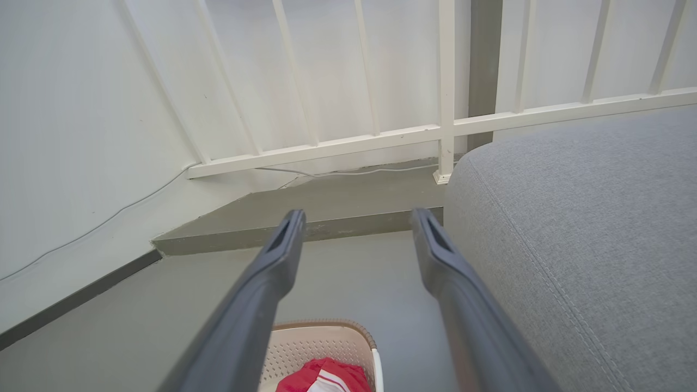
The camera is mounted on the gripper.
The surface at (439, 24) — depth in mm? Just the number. 643
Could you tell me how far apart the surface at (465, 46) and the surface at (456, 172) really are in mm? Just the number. 601
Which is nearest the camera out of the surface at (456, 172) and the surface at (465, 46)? surface at (456, 172)
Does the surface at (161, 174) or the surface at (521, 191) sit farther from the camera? surface at (161, 174)
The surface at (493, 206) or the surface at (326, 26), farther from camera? surface at (326, 26)
